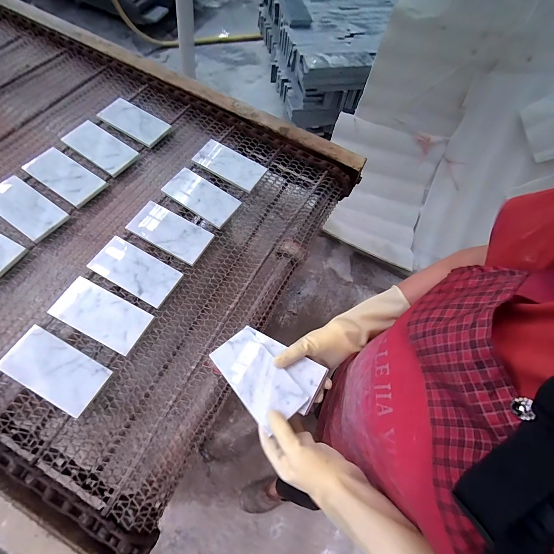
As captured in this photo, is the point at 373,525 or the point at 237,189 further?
the point at 237,189

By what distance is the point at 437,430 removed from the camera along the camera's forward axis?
257mm

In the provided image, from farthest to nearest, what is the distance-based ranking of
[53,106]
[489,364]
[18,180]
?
[53,106], [18,180], [489,364]

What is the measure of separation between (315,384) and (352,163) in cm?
54.5

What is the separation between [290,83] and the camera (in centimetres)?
202.8

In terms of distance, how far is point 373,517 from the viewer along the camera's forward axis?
1.058ft

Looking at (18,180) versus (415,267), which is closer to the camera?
(18,180)

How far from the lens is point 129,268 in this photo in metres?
0.531

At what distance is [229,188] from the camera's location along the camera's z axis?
65.3 centimetres

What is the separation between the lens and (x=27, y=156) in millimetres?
637

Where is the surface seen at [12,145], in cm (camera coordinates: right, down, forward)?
(-60.3, -29.9, 64.8)

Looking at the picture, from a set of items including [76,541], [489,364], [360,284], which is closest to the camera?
[489,364]

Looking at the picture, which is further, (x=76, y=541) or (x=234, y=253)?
(x=234, y=253)

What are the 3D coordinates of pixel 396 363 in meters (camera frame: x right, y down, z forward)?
(0.130, 0.094, 0.310)

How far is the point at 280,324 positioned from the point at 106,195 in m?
0.887

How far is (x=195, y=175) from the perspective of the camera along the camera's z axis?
63.6 centimetres

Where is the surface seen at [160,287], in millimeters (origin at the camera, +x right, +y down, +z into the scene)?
(-214, 20, 521)

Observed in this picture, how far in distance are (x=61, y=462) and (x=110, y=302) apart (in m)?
0.243

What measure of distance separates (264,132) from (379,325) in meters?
0.574

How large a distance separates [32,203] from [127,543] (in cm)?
60.5

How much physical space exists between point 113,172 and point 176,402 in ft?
1.653

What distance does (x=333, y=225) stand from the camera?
4.444 feet

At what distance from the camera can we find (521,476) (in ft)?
0.555
